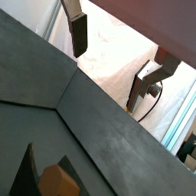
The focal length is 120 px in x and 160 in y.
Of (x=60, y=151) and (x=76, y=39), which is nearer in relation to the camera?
(x=76, y=39)

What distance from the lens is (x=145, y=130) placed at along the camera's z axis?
434 millimetres

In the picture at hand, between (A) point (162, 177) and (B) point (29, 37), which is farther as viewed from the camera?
(B) point (29, 37)

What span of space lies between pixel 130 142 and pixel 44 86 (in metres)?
0.344

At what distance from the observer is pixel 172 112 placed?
48.1cm

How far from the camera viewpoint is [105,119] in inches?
18.00

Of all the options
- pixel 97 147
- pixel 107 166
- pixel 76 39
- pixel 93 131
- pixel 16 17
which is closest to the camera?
pixel 76 39

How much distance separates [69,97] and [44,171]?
0.367 meters

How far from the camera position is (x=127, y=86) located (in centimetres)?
57.9

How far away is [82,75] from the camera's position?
59.4cm

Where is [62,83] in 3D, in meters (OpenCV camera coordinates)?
(-0.146, -0.052, 0.526)

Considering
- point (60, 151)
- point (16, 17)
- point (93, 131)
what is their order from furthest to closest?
1. point (16, 17)
2. point (93, 131)
3. point (60, 151)

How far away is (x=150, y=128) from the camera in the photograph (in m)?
0.513

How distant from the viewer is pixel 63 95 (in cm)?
52.2

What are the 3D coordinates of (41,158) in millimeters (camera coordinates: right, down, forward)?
(-126, 104, 277)

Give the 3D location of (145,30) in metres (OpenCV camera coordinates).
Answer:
(0.030, -0.031, 0.072)

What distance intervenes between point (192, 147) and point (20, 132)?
428.5 cm

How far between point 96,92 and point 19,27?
1.078 feet

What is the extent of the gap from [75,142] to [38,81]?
0.687 ft

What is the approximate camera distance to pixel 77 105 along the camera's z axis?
490 mm

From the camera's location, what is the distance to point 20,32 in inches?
15.44

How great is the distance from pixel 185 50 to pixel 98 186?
12.92 inches

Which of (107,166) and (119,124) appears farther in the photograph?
(119,124)
